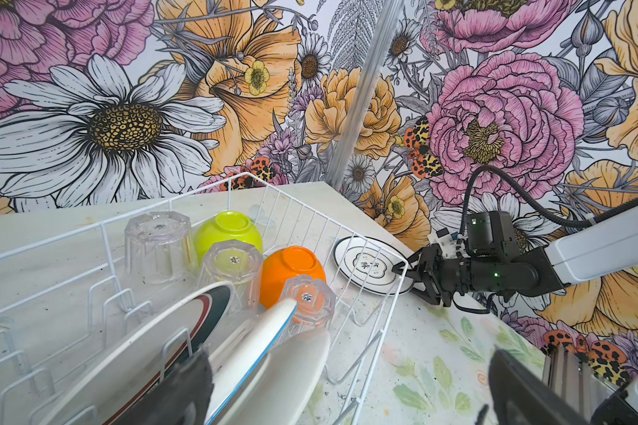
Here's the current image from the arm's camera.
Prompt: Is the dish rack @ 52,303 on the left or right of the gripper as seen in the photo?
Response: Left.

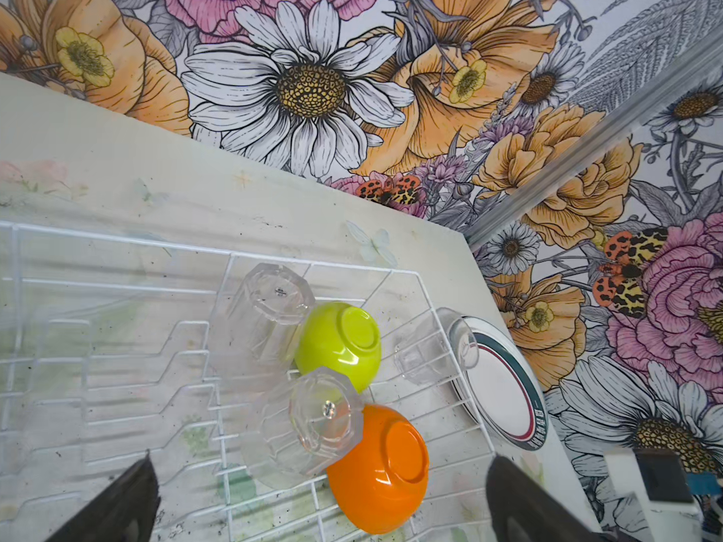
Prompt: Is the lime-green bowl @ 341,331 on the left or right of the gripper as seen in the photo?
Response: Right.

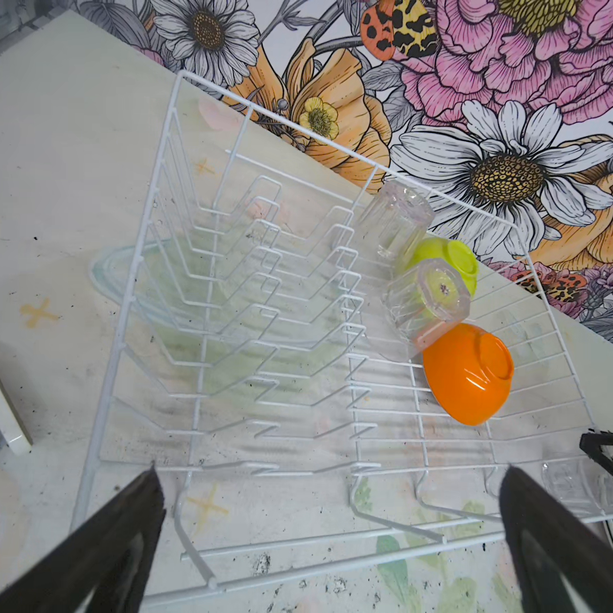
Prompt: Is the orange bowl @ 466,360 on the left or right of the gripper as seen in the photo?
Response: Right.

